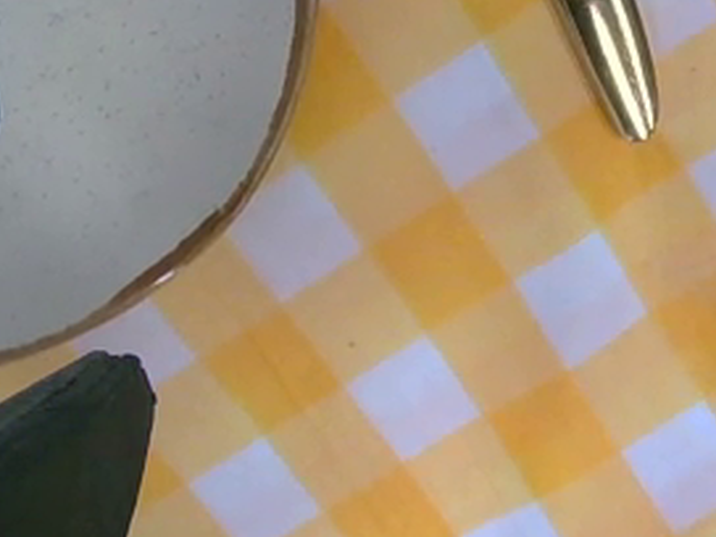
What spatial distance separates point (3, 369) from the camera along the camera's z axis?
0.868ft

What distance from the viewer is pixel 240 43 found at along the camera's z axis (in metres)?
0.22

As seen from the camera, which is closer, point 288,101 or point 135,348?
point 288,101

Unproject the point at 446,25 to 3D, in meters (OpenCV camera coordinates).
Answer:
(0.020, -0.055, 0.232)

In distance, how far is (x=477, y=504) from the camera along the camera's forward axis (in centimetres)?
26.6

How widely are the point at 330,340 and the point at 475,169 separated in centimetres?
5.5

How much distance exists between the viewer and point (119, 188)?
0.24 m

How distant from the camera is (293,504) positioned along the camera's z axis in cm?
27.2

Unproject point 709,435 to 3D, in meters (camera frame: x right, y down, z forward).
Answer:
(0.088, 0.042, 0.252)

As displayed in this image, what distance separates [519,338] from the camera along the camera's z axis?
25.2 centimetres

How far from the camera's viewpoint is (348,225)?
247 mm

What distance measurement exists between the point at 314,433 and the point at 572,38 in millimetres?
116

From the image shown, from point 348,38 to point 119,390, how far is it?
0.12m

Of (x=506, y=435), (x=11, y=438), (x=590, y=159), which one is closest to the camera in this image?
(x=11, y=438)

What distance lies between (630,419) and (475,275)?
0.177 feet

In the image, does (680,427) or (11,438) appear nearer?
(11,438)

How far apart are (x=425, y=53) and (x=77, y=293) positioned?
94 mm

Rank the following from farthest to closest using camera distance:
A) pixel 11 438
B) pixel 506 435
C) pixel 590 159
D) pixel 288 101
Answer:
pixel 506 435 > pixel 590 159 > pixel 288 101 > pixel 11 438

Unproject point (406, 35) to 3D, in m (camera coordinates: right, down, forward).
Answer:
(0.011, -0.053, 0.233)

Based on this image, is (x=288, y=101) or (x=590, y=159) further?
(x=590, y=159)

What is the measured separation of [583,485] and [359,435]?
0.06 meters

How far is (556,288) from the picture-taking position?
248mm

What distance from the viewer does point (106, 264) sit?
0.774 feet
